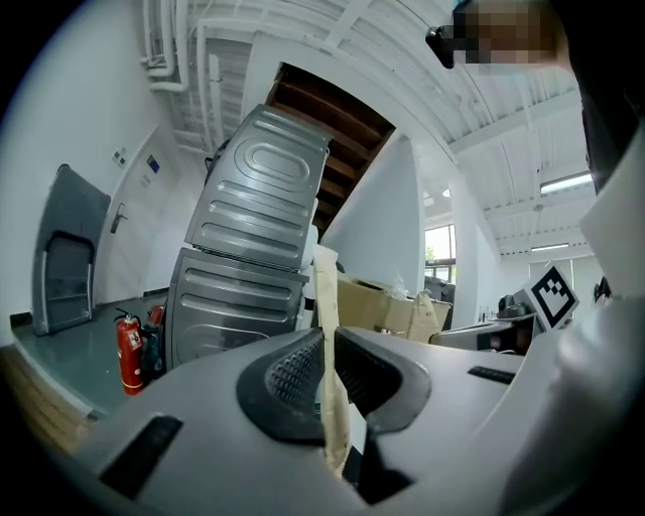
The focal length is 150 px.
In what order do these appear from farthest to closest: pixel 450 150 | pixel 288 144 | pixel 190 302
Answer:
pixel 450 150 → pixel 288 144 → pixel 190 302

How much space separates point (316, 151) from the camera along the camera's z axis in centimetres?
72.8

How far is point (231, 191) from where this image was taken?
0.528 meters

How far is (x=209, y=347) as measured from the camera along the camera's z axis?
44.2cm

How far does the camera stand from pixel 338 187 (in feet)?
6.001

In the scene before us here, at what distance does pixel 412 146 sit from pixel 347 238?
1.260 meters

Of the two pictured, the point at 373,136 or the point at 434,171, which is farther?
the point at 434,171

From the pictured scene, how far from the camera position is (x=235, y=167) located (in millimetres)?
536

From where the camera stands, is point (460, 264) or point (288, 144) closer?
point (288, 144)

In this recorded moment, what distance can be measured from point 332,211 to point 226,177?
163.3 centimetres

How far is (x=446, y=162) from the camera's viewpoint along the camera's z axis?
132.6 centimetres

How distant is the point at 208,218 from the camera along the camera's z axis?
19.11 inches

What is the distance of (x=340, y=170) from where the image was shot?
1604 mm

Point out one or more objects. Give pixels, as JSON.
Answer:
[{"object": "thin strip", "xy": [328, 332]}]

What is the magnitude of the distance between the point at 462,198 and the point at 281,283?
2.160m

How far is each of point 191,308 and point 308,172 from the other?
0.772 metres

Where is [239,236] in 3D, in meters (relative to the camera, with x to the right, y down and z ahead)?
(-0.326, -0.074, 0.536)

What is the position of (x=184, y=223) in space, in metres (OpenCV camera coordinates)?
(-2.335, -0.544, 1.989)
